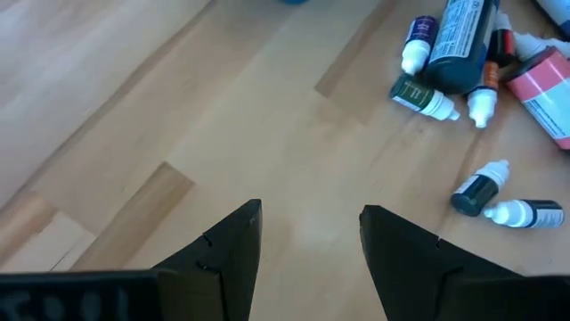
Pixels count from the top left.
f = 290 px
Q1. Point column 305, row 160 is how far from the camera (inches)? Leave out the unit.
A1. 7.2

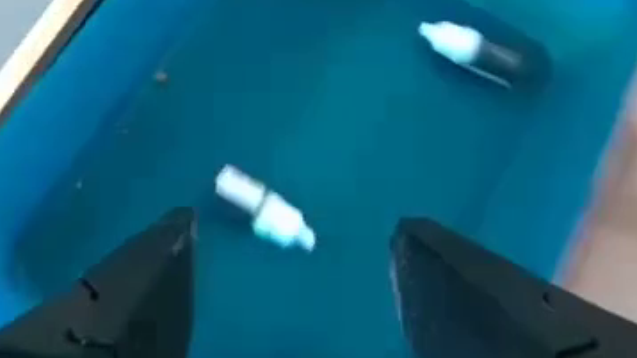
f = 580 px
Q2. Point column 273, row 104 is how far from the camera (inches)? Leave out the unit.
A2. 10.9

